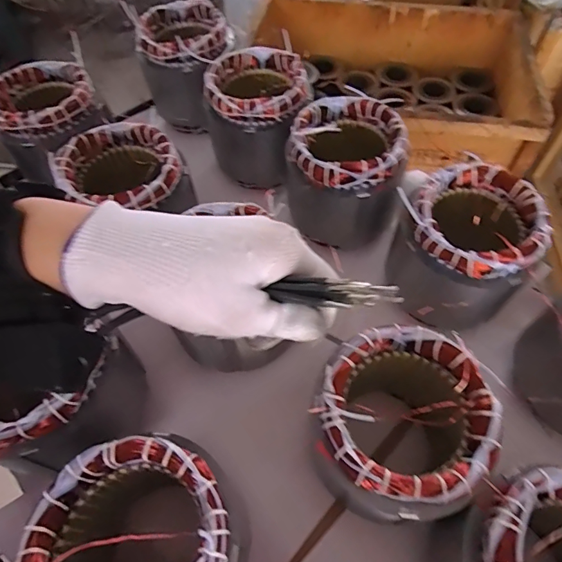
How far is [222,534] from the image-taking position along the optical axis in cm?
29.6

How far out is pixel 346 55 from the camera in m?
1.522

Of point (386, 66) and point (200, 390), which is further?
point (386, 66)

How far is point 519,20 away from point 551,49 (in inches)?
6.07

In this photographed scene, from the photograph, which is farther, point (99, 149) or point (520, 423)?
point (99, 149)

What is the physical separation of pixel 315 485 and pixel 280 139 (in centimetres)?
43.4

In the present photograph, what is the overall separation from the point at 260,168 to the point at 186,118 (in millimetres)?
202

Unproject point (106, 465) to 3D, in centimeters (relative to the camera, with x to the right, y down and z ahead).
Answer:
(-13.0, 13.8, 32.2)

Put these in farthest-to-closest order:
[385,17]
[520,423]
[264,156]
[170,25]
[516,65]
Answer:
[385,17] → [516,65] → [170,25] → [264,156] → [520,423]

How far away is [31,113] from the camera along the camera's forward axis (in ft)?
1.768

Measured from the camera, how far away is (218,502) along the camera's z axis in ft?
1.007

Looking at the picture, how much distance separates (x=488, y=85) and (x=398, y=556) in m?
1.594

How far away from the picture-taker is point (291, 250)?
0.671 feet

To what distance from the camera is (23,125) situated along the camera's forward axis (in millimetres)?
549

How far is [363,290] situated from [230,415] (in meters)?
0.378

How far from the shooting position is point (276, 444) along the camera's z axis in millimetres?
490

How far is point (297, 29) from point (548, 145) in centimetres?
100.1

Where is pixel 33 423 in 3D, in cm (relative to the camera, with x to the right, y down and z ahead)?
(-19.5, 11.2, 34.0)

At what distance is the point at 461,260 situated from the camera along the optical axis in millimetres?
416

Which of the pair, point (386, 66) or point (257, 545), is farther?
point (386, 66)

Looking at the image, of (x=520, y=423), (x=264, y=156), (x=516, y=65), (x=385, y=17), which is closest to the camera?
(x=520, y=423)

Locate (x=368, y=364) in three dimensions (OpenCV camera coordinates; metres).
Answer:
(0.080, 0.076, 0.389)

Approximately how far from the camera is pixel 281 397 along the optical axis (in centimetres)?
50.8
